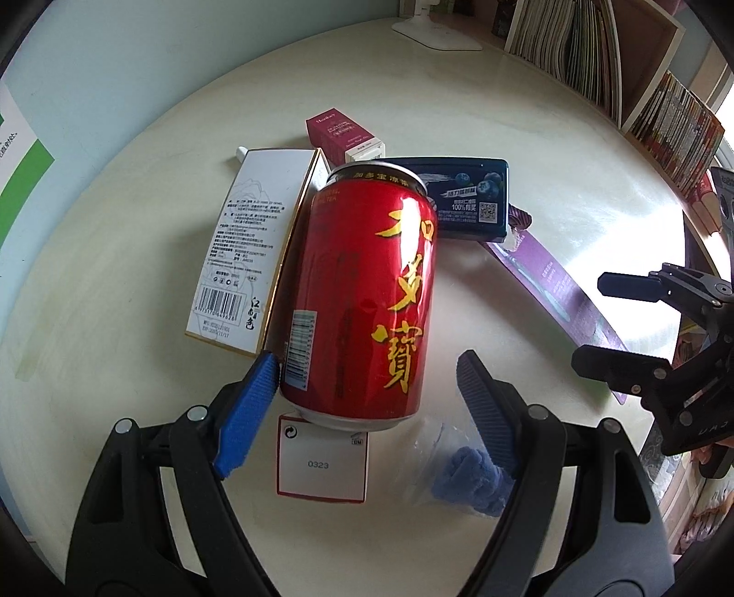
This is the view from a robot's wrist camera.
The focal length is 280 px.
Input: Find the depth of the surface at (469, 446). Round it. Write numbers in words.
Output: thirteen centimetres
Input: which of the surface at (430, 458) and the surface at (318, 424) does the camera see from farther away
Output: the surface at (430, 458)
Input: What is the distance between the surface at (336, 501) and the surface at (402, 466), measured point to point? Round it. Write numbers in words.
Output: five centimetres
